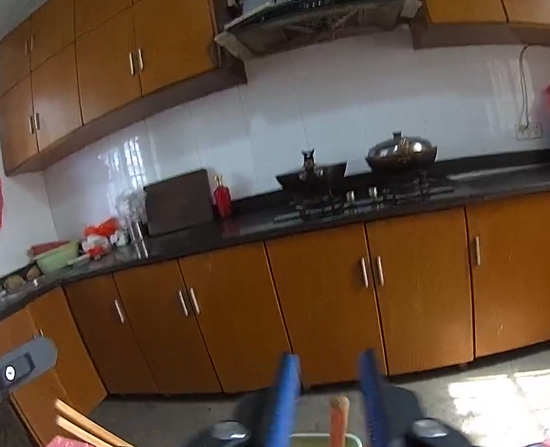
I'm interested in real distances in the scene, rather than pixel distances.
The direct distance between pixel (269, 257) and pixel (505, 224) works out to 0.90 metres.
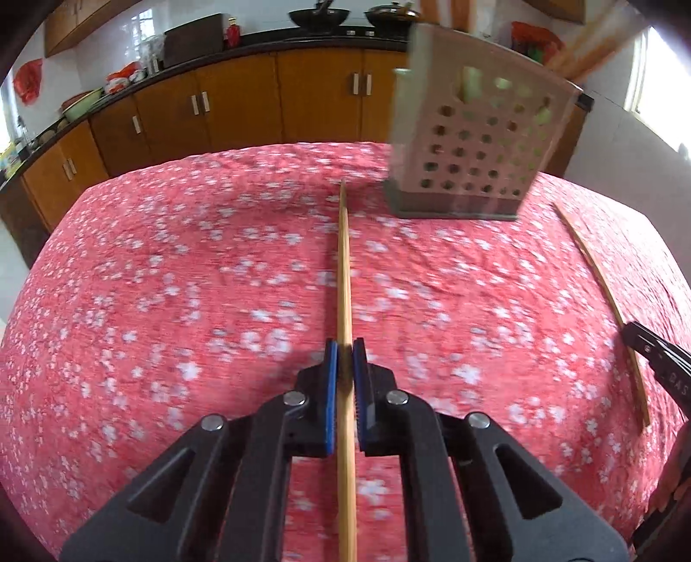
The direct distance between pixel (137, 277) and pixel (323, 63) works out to 1.17 metres.
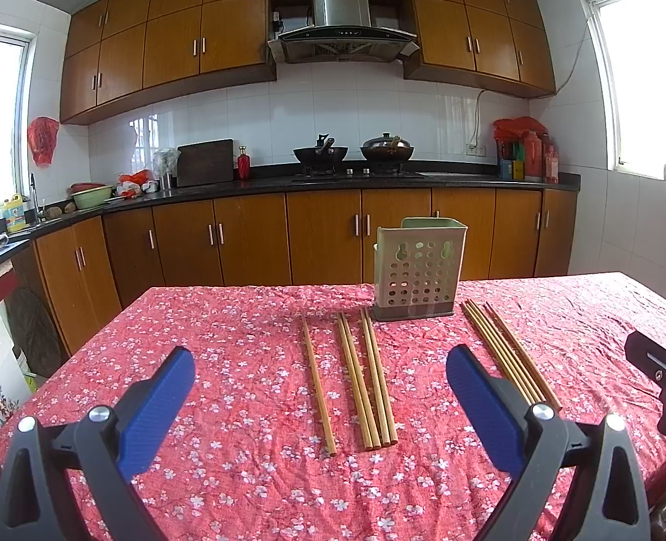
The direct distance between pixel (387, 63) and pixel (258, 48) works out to 0.90 metres.
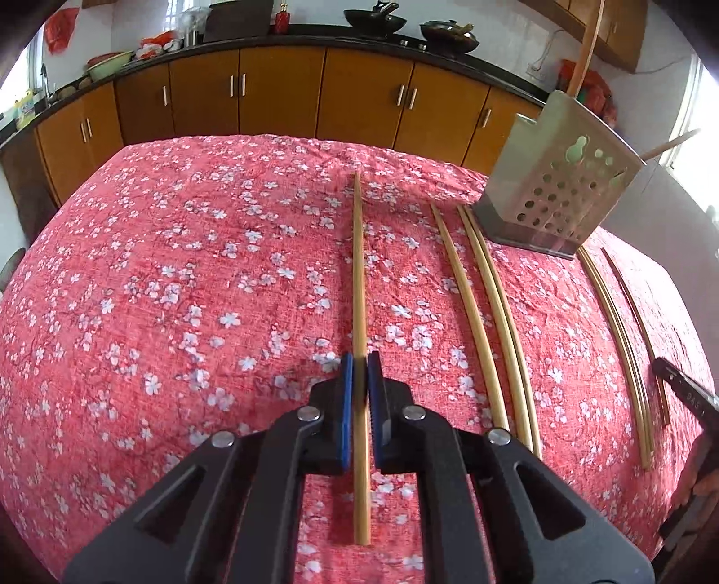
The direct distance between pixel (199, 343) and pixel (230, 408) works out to 0.04 metres.
